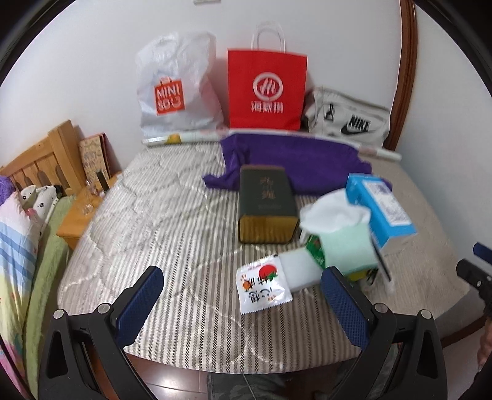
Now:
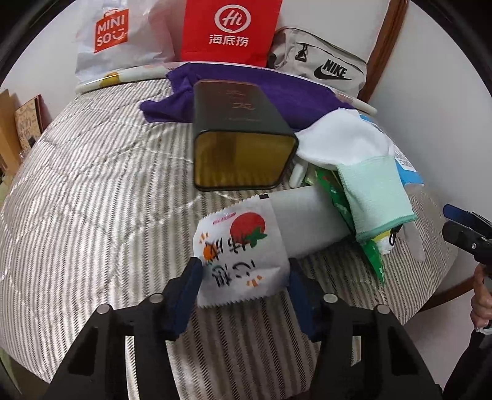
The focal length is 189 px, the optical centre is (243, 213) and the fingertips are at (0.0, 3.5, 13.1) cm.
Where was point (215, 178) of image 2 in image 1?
[252, 236]
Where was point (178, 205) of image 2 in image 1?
[228, 251]
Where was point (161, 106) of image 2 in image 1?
[218, 181]
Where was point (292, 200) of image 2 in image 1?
[293, 255]
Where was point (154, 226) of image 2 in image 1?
[214, 262]
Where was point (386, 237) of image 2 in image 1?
[364, 279]
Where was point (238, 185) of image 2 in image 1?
[265, 242]
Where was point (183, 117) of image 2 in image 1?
[233, 189]
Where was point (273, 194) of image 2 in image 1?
[281, 253]
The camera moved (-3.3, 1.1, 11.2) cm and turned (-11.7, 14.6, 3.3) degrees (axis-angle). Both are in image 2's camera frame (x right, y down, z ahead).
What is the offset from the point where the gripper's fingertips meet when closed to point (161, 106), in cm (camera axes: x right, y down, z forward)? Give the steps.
Match in image 1: (218, 181)
Lens distortion: too large to triangulate
Depth ≈ 19.2 cm
Right of the camera ≈ -10.2 cm
Down from the camera ≈ -13.3 cm
Offset = (right, down, depth) - fingertips = (-10.2, -13.3, 19.2) - (0.0, 3.5, 13.1) = (-10.2, -16.8, 6.1) cm
Is that point where the fingertips would close? no
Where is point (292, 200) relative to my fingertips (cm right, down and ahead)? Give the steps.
Match in image 1: (293, 255)
Lens distortion: small
Without the rotation = (293, 255) rotated by (11.7, -14.6, -3.3) degrees = (244, 213)
Shift in x = 244 - 292 = -48 px
Pixels from centre = 244 - 243 = 1 px
Depth = (focal length * move right - pixels from centre * move ahead) / shift = (189 * (-3.3) - 1 * 11.2) / (-48) = (-623.7 - 11.2) / (-48) = -634.9 / (-48) = 13.2 cm
Right of the camera ≈ 3.6 cm
Down from the camera ≈ -1.0 cm
Offset = (right, down, depth) - fingertips = (3.6, -1.0, 13.2) - (0.0, 3.5, 13.1) = (3.6, -4.5, 0.1) cm
Is that point where the fingertips would close? no
